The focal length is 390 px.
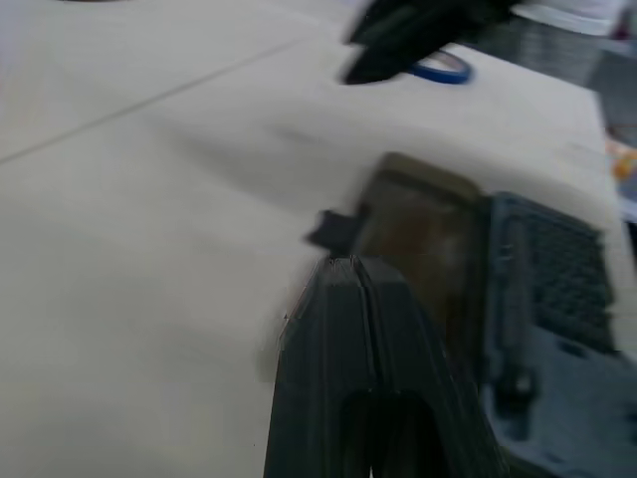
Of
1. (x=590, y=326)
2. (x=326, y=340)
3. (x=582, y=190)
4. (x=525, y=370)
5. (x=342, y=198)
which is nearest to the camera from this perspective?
(x=326, y=340)

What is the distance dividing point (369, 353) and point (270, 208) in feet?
0.60

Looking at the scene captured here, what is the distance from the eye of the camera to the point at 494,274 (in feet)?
0.72

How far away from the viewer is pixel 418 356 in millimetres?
61

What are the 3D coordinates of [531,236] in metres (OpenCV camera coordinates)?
(0.137, -0.003, 0.250)

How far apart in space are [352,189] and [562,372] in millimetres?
157

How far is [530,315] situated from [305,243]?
0.408 feet

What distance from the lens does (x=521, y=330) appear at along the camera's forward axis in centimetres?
19.1

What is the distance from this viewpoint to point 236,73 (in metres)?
0.37

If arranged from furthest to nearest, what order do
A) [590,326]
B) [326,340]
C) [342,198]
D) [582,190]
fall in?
[582,190], [342,198], [590,326], [326,340]

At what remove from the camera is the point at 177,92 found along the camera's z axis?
1.054 feet

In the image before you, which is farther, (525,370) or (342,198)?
(342,198)

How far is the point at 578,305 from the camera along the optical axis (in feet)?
0.71

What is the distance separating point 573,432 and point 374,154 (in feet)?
0.70

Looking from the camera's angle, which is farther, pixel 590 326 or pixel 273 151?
pixel 273 151

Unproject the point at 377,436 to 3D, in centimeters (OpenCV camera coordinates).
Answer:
(0.9, 3.0, 5.9)

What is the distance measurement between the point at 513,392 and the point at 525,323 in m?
0.05

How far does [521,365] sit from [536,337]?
2.9 cm

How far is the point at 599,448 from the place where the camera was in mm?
157

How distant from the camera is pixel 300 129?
31.1cm

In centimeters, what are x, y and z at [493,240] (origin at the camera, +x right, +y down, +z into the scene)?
(10.7, 0.0, 24.1)

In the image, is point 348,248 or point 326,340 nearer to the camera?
point 326,340

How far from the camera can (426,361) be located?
0.197 ft
